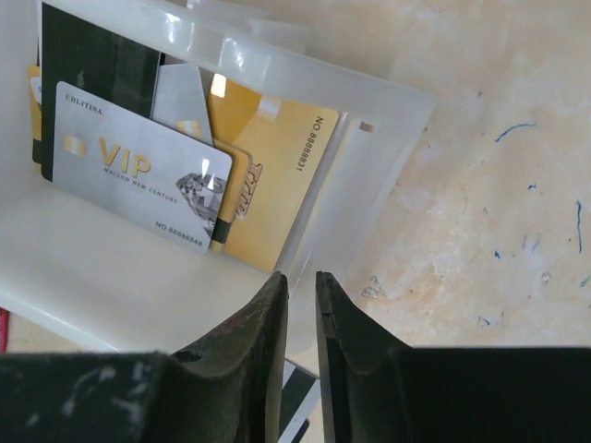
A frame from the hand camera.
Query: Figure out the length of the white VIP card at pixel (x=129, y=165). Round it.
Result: About 9 centimeters
